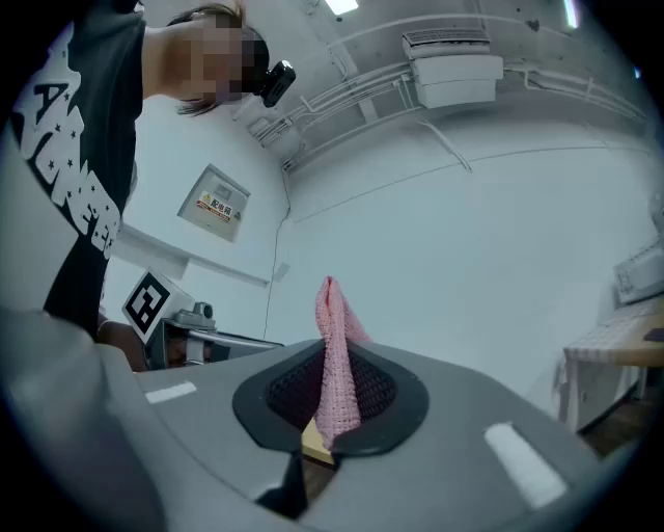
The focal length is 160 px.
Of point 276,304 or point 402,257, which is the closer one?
point 402,257

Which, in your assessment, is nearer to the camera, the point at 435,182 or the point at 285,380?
the point at 285,380

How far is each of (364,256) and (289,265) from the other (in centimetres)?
69.2

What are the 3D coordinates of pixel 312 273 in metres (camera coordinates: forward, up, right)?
(1.221, -0.099, -0.158)

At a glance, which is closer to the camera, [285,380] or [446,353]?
[285,380]

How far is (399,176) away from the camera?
1118mm

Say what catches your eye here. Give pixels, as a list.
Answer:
- pink cloth (334,358)

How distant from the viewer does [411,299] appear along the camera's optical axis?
2.646 ft

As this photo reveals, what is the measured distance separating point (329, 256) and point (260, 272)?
57.8cm

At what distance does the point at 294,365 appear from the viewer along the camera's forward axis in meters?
0.073

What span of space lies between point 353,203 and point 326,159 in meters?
0.896

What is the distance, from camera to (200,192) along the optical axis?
0.897 meters

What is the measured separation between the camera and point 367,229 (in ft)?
3.634

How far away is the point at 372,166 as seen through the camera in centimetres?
129.4

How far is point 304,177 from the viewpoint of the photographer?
1.791 m

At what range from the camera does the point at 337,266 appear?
3.700ft

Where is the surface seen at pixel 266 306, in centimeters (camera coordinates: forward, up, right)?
(122.7, -37.5, -55.9)

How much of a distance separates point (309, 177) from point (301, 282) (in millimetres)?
1268
